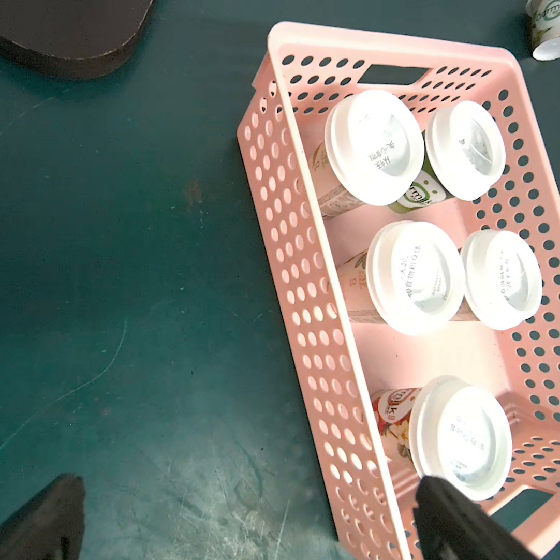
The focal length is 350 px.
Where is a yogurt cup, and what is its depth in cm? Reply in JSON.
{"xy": [444, 430], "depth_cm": 20.9}
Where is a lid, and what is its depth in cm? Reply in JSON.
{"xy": [376, 147], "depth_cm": 23.1}
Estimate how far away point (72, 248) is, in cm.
21.8
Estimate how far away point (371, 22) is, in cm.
35.6
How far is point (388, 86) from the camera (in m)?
0.28
